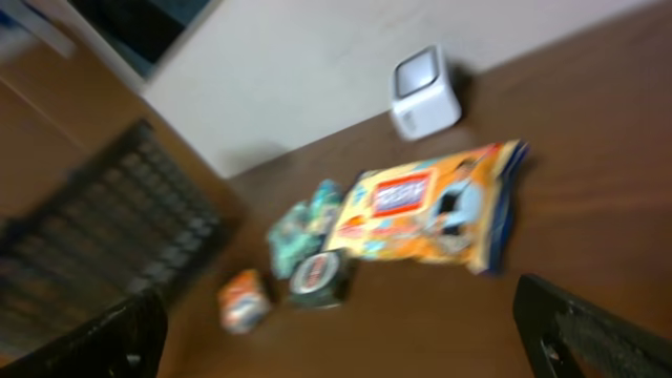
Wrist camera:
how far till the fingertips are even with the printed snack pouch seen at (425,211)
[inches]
8.1 in or so.
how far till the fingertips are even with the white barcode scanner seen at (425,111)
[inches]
16.1 in or so.
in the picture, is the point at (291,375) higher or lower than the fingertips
The point at (291,375) is lower in the picture.
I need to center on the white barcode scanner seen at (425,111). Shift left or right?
My answer: right.
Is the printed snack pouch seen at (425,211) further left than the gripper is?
No
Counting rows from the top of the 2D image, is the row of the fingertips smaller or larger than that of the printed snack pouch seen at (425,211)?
The row number is larger for the fingertips.
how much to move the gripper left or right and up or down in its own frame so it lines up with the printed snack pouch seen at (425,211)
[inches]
It's 3.3 in to the right and 3.1 in down.
